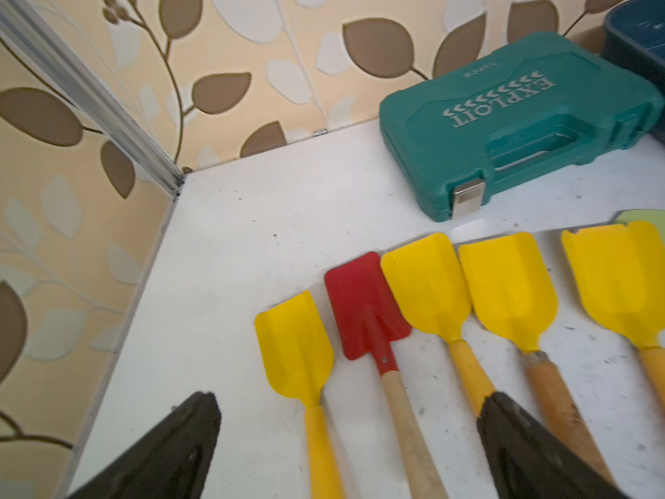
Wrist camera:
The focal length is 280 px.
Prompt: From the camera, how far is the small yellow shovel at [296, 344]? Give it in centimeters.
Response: 27.7

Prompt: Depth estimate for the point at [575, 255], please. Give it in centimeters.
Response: 23.5

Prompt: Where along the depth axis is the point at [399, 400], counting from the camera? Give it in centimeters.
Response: 21.5

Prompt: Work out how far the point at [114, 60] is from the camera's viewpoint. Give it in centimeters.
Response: 44.2

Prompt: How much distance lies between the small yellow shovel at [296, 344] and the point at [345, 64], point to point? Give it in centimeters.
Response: 40.2

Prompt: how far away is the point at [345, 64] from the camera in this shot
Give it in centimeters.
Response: 44.0

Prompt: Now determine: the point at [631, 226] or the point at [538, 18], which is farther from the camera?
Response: point at [538, 18]

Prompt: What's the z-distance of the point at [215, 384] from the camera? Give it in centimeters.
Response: 30.1

